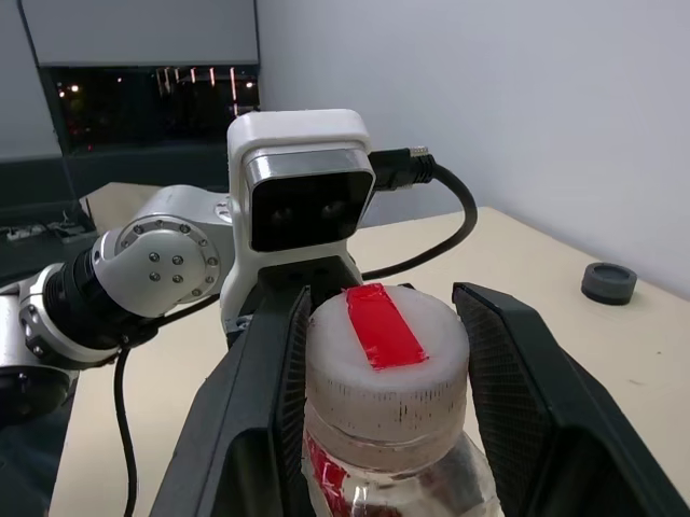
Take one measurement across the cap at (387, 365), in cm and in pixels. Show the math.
Real size: about 4.0 cm
Endpoints: (385, 470), (389, 287)
Apparent size = sqrt((389 - 385)^2 + (470 - 287)^2) = 183 px
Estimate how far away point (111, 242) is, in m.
0.230
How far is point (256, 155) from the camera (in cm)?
13.0
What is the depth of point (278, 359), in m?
0.067
